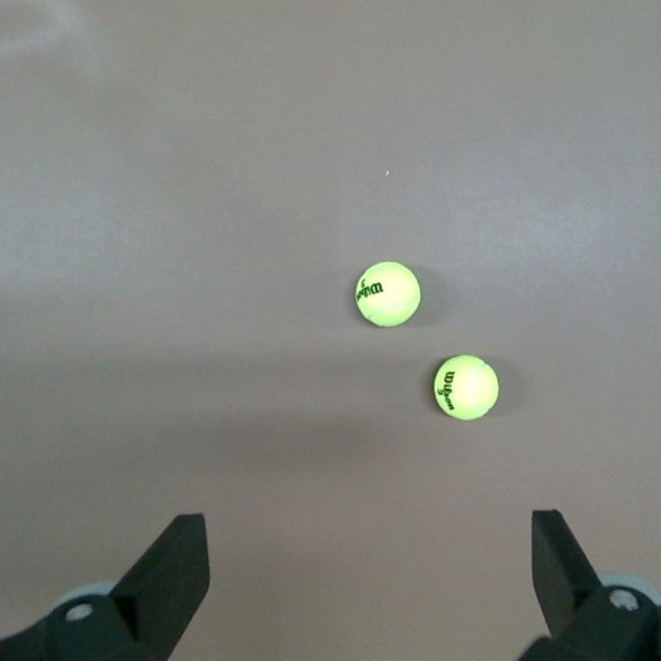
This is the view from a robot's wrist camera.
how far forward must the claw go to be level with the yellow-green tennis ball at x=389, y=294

0.403 meters.

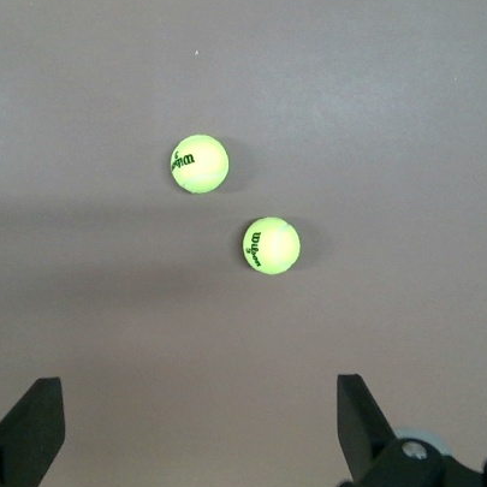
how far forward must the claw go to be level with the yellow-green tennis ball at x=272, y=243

0.372 meters.

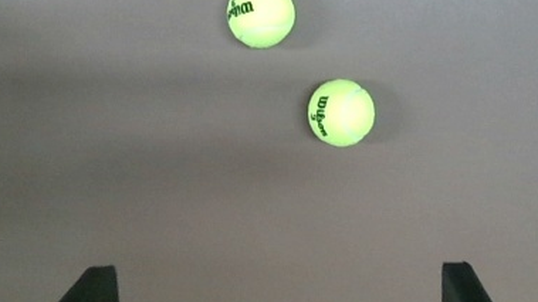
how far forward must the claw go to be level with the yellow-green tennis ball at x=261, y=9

0.375 meters.

